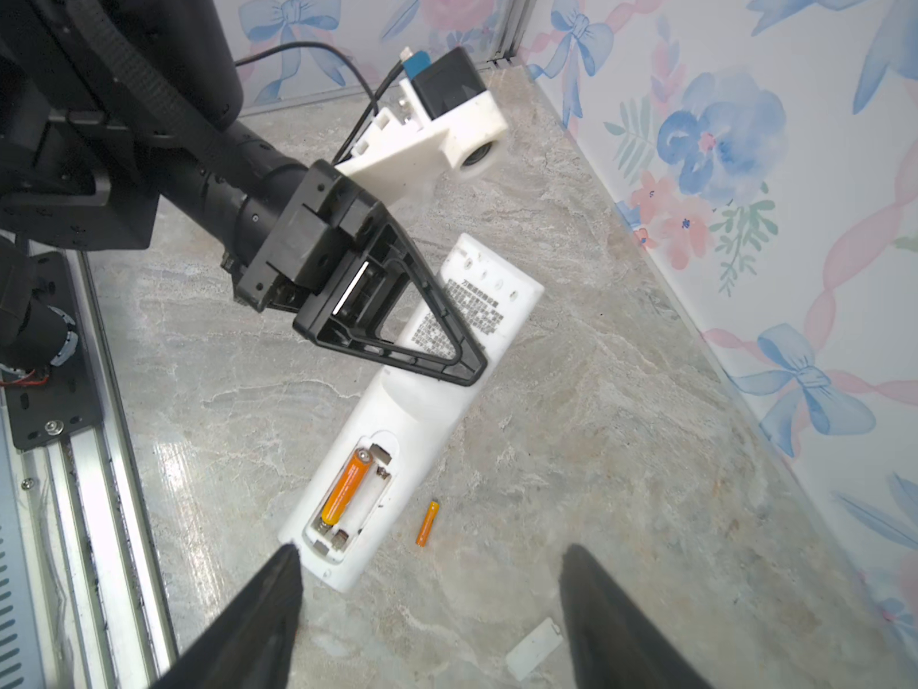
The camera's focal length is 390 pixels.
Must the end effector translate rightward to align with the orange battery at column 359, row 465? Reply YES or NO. NO
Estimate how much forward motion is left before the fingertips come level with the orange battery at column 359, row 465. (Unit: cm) 8.5 cm
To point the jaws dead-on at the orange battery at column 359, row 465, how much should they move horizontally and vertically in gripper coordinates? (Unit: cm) left 3.4 cm; down 4.9 cm
